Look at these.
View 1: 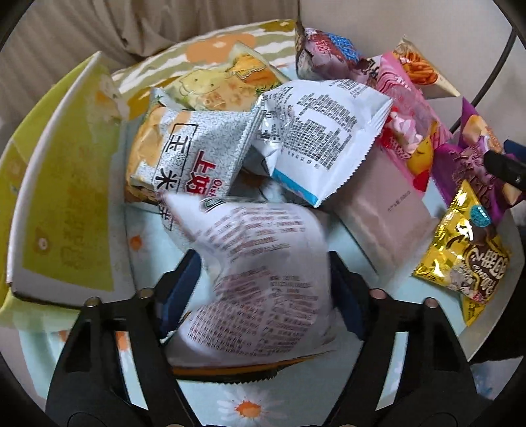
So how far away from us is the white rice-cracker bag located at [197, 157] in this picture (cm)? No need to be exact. 11 cm
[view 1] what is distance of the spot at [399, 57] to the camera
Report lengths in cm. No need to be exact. 14 cm
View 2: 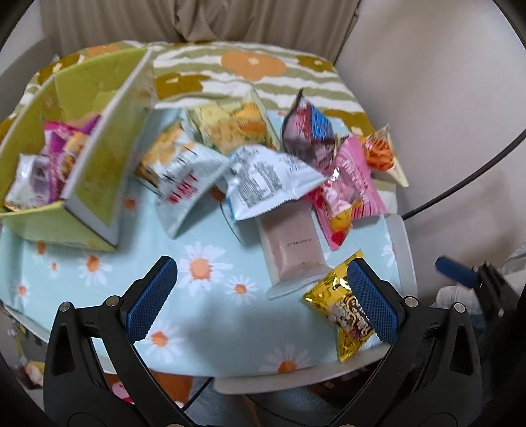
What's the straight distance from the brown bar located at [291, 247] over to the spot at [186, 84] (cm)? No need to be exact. 69 cm
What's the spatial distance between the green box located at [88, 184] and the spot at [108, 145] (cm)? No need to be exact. 5 cm
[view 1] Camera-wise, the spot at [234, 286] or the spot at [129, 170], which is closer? the spot at [234, 286]
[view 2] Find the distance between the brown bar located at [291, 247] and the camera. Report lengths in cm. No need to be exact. 21 cm
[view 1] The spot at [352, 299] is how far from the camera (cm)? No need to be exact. 7 cm
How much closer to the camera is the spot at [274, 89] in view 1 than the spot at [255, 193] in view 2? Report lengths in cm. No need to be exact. 6 cm
